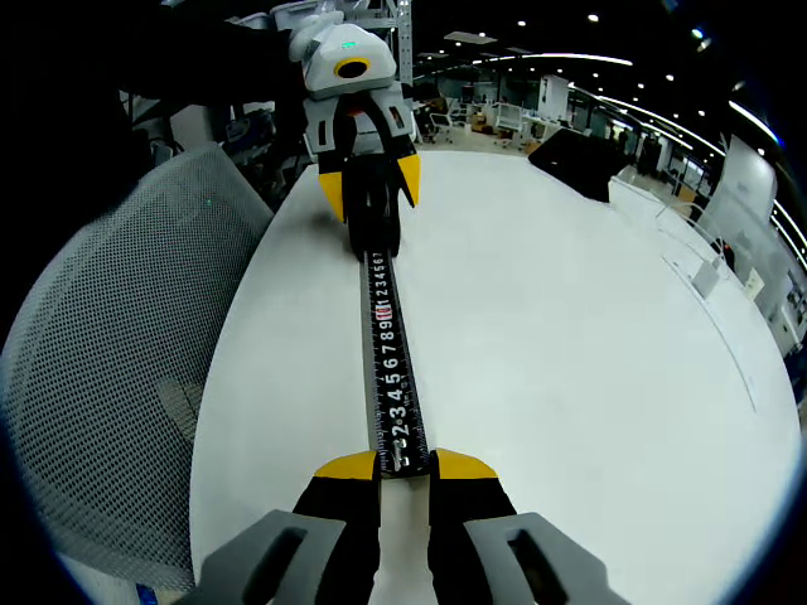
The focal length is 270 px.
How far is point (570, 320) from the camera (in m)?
0.18
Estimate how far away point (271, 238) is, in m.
0.27
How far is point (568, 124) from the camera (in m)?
2.78
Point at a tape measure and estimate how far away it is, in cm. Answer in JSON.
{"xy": [401, 446], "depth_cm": 11.8}
